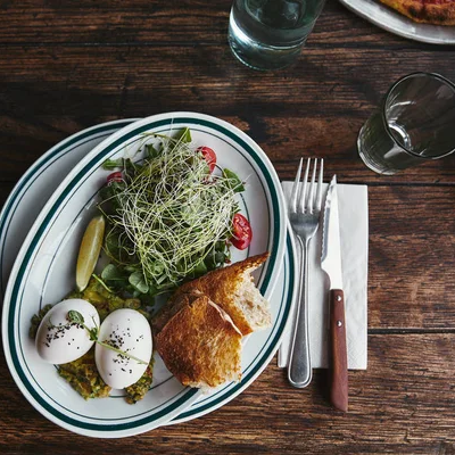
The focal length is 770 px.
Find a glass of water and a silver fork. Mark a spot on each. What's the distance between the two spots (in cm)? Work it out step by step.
Glass of water: at (414, 124), depth ≈ 70.6 cm
Silver fork: at (303, 231), depth ≈ 68.3 cm
Difference across the image ≈ 14.5 cm
Depth difference = 70.6 − 68.3 = 2.3 cm
Total distance = √(difference across the image² + depth difference²) = √(14.5² + 2.3²) = 14.7 cm
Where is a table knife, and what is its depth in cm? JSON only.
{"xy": [334, 300], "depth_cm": 68.0}
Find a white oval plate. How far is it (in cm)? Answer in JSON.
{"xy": [59, 265], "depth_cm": 65.7}
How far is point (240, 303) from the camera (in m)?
0.63
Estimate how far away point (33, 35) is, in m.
0.73
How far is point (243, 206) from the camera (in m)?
0.67
